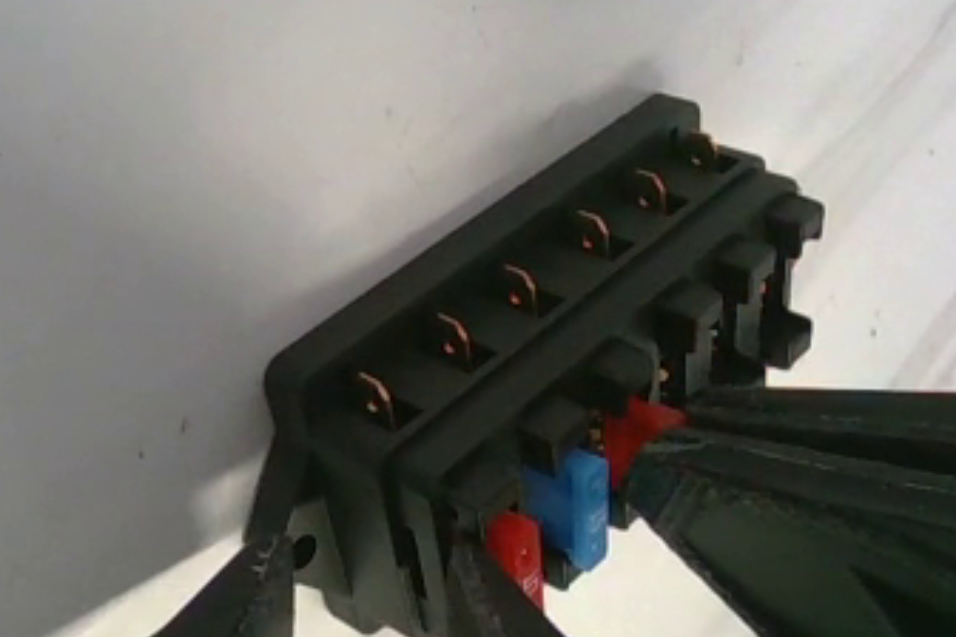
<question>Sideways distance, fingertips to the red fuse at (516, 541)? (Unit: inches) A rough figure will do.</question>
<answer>right: 1 inch</answer>
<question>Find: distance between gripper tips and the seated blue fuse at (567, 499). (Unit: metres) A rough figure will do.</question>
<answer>0.03 metres</answer>
